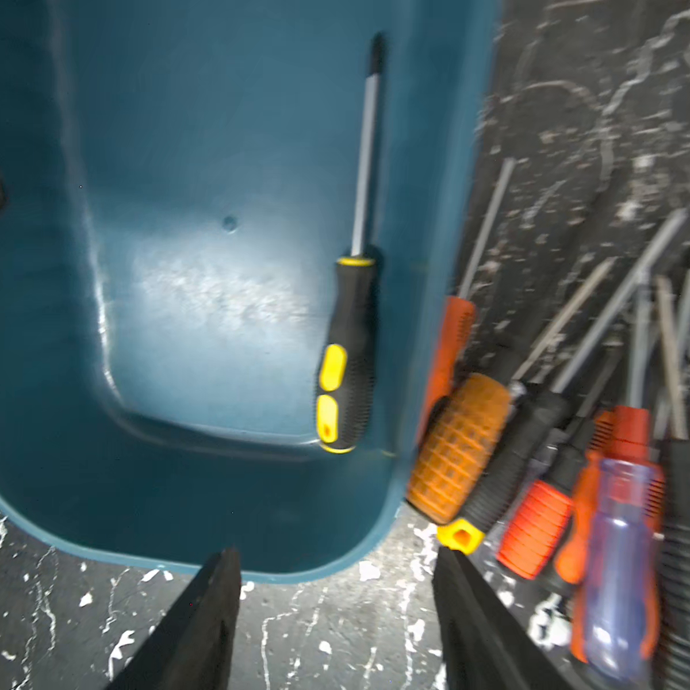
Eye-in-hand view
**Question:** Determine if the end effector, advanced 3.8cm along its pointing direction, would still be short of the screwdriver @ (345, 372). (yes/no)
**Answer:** yes

